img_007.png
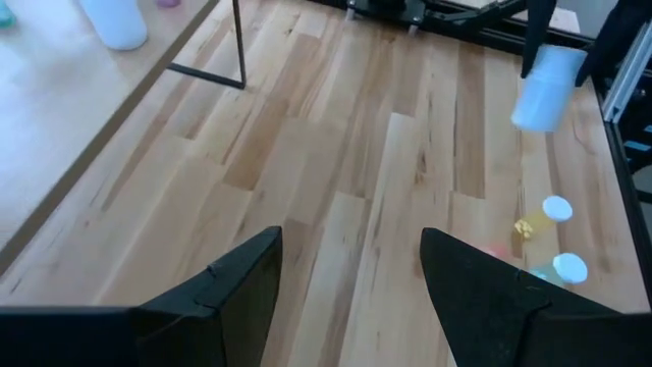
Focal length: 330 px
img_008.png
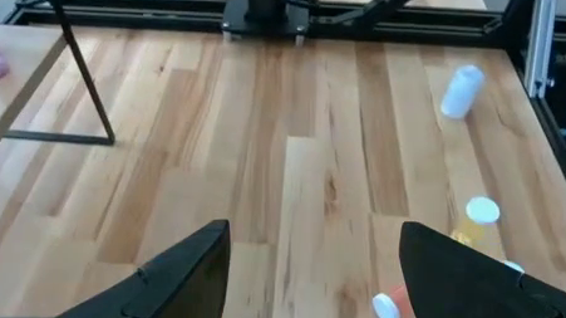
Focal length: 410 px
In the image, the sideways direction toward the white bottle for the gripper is right.
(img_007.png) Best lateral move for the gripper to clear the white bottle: right.
